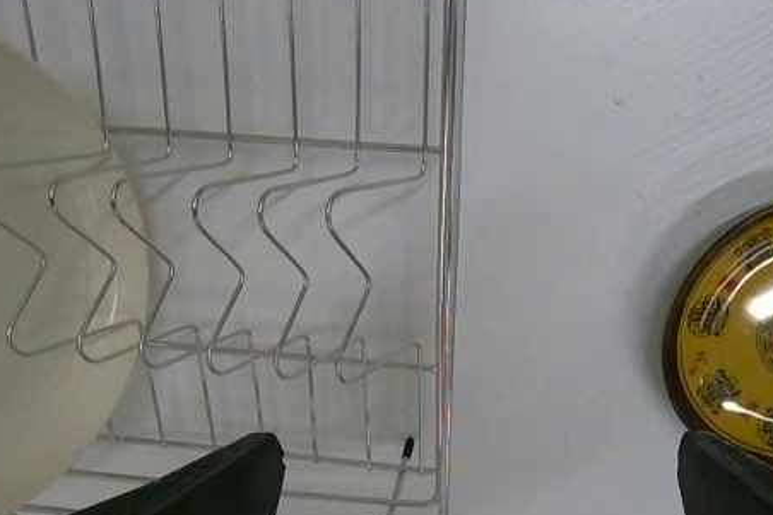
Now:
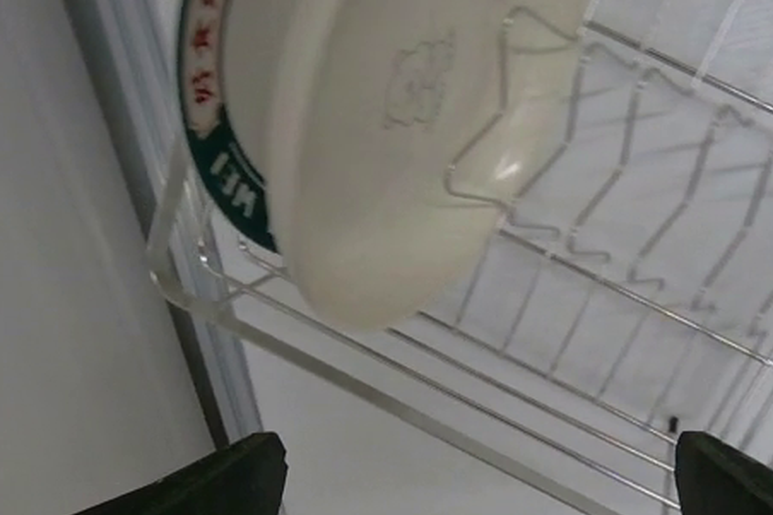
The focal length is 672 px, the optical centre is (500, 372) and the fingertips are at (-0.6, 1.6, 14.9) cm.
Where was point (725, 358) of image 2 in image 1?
[406, 373]
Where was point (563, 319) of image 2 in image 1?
[246, 398]
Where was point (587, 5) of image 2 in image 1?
[97, 116]
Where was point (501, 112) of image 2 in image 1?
[44, 260]
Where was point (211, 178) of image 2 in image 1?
out of view
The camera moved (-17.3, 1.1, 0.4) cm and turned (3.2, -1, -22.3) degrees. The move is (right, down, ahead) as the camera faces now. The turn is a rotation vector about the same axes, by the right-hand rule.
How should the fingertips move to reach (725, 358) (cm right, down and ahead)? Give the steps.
In image 1: (406, 373)
Lens distortion: small
Corrected for the turn = (406, 373) rotated by (-3.2, 1, 22.3) degrees = (417, 376)
Parallax in x = 417 - 725 = -308 px
Pixels from centre = 417 - 500 = -83 px
Depth = (focal length * move right - pixels from centre * move ahead) / parallax = (672 * (-17.3) - (-83) * 0.4) / (-308) = (-11625.6 - (-33.2)) / (-308) = -11592.4 / (-308) = 37.6 cm
Right of the camera = (x - centre x) * depth / focal length = (725 - 500) * 37.6 / 672 = 12.6 cm
Down from the camera = (y - centre y) * depth / focal length = (358 - 372) * 37.6 / 672 = -0.8 cm
Offset = (right, down, depth) - fingertips = (12.6, -0.8, 37.6) - (-0.6, 1.6, 14.9) = (13.2, -2.4, 22.7) cm
Between the fingers? no
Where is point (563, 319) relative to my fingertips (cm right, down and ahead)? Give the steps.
In image 1: (246, 398)
Lens distortion: small
Corrected for the turn = (246, 398) rotated by (-3.2, 1, 22.3) degrees = (261, 339)
Parallax in x = 261 - 563 = -302 px
Pixels from centre = 261 - 500 = -239 px
Depth = (focal length * move right - pixels from centre * move ahead) / parallax = (672 * (-17.3) - (-239) * 0.4) / (-302) = (-11625.6 - (-95.6)) / (-302) = -11530 / (-302) = 38.2 cm
Right of the camera = (x - centre x) * depth / focal length = (563 - 500) * 38.2 / 672 = 3.6 cm
Down from the camera = (y - centre y) * depth / focal length = (319 - 372) * 38.2 / 672 = -3.0 cm
Offset = (right, down, depth) - fingertips = (3.6, -3.0, 38.2) - (-0.6, 1.6, 14.9) = (4.2, -4.6, 23.3) cm
Between the fingers? no
